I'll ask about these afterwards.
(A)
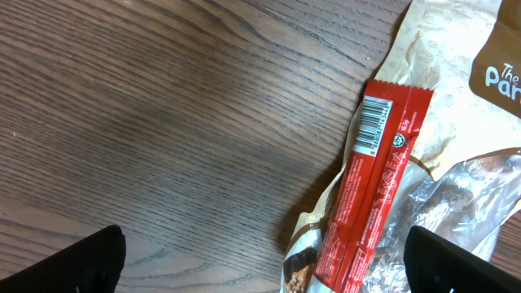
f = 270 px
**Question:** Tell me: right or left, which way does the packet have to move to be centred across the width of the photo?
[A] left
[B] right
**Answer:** [A]

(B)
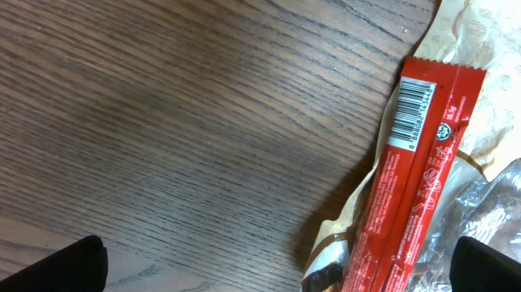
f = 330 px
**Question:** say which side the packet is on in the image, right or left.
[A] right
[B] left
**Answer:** [A]

